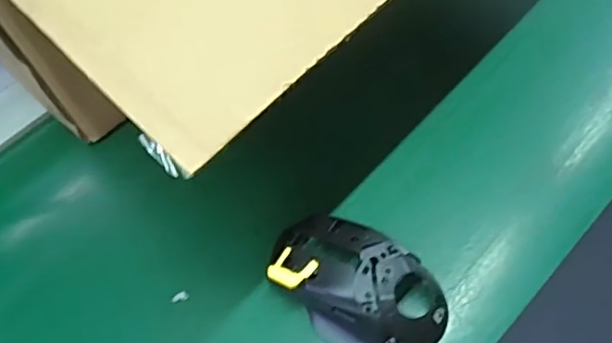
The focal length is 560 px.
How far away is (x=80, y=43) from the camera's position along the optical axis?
0.260m

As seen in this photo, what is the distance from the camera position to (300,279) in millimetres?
346

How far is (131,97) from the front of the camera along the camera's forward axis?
257 millimetres

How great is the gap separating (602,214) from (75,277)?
43.4cm

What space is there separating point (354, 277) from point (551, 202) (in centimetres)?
15.1

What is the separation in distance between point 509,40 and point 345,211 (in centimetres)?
21.4

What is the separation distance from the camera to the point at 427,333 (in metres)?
0.335

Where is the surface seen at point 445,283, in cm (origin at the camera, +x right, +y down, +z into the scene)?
(9.1, 7.3, 35.9)

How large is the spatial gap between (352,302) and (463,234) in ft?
0.326

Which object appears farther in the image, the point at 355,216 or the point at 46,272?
the point at 46,272

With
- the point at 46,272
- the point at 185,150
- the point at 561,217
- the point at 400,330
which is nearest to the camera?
the point at 185,150

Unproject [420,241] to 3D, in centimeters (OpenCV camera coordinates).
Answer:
(7.9, 4.8, 38.1)

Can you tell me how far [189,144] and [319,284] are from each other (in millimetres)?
132

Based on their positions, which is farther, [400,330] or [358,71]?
[358,71]

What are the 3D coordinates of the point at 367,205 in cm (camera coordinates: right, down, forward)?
(4.4, 2.4, 39.7)

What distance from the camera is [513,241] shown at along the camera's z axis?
363mm

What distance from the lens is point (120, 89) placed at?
256 mm

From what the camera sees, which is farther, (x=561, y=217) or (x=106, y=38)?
(x=561, y=217)

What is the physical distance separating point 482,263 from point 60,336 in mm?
379

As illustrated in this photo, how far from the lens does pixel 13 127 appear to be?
1.547 feet

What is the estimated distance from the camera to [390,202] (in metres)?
0.398

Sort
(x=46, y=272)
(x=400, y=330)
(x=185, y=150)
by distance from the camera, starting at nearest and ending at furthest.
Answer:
1. (x=185, y=150)
2. (x=400, y=330)
3. (x=46, y=272)

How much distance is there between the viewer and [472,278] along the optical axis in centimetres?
35.7
